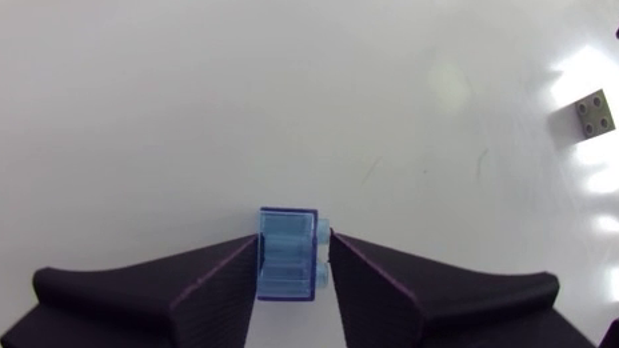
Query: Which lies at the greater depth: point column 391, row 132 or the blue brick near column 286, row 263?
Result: point column 391, row 132
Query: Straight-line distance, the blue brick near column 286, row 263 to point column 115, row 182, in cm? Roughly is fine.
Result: 9 centimetres
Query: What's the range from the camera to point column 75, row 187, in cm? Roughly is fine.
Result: 12 centimetres
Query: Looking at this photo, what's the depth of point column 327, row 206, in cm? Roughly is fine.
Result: 13 centimetres
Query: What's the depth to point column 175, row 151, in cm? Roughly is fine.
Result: 13 centimetres
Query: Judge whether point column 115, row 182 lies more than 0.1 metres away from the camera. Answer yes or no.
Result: yes
